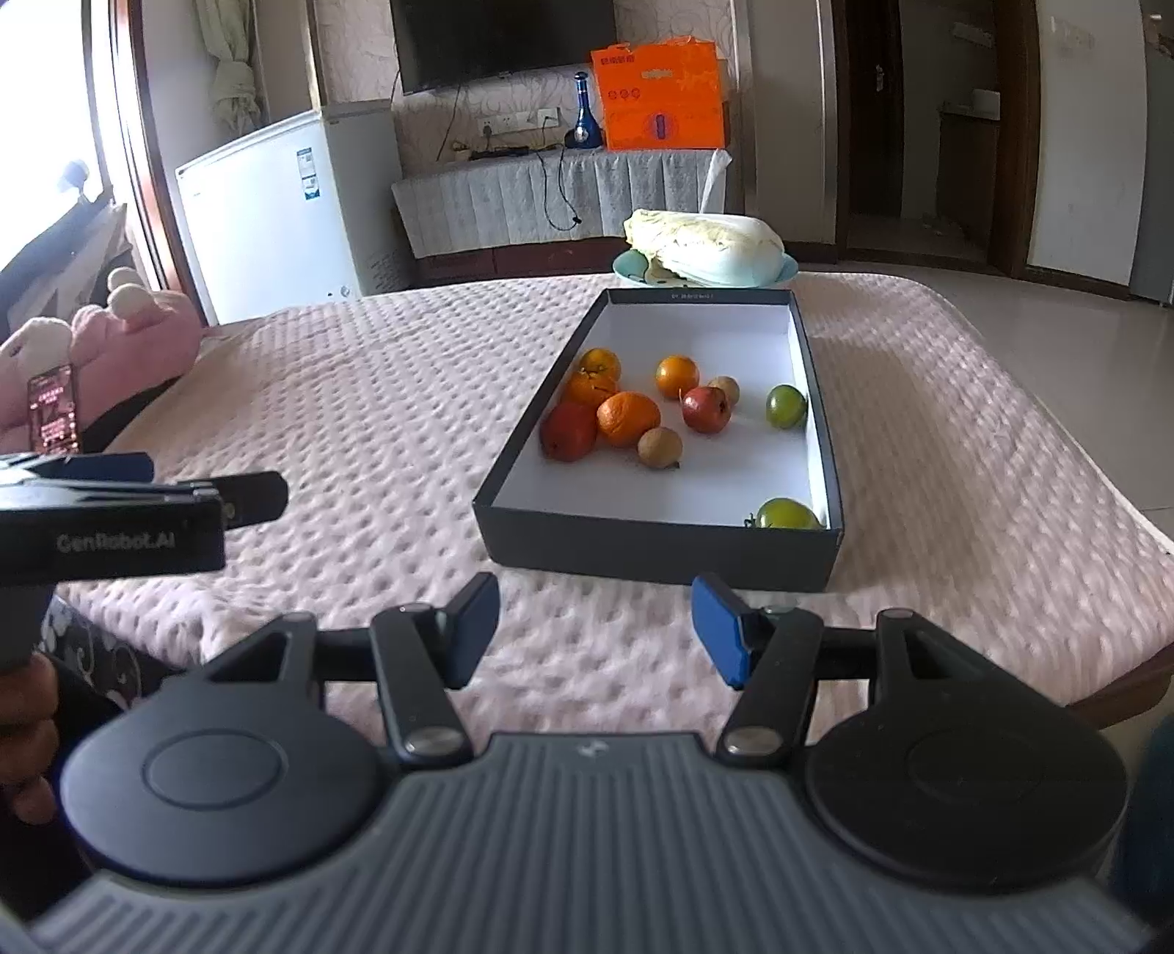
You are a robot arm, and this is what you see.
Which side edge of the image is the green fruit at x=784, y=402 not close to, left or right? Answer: left
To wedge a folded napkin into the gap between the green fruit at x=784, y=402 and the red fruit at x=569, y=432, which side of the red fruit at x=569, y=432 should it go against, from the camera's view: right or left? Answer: right
